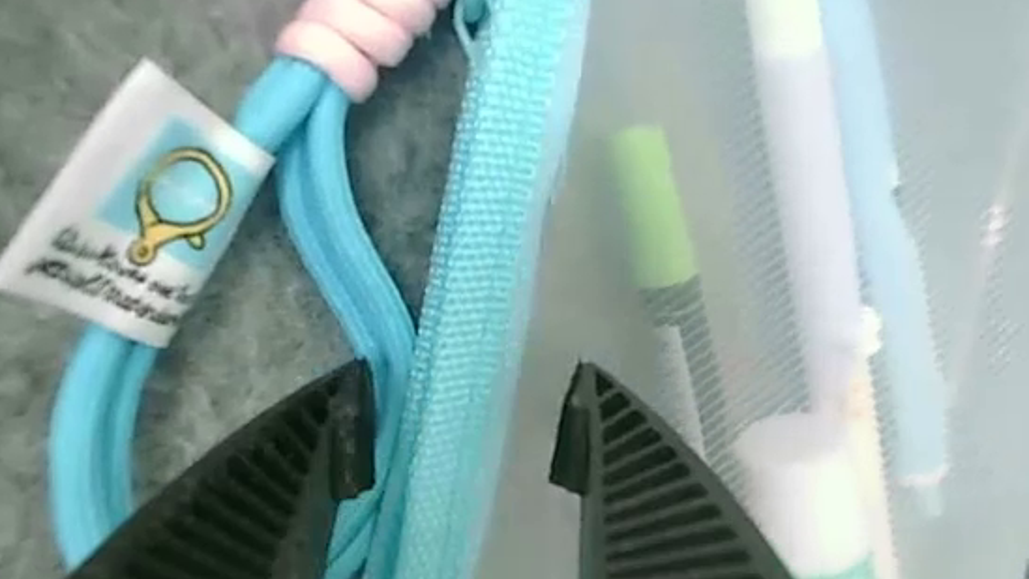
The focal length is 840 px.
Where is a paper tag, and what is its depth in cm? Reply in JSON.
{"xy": [135, 220], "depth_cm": 10.9}
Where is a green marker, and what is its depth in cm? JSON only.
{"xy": [664, 272], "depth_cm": 14.8}
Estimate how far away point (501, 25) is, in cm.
12.5
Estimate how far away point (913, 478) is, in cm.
18.0
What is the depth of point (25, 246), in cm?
10.4
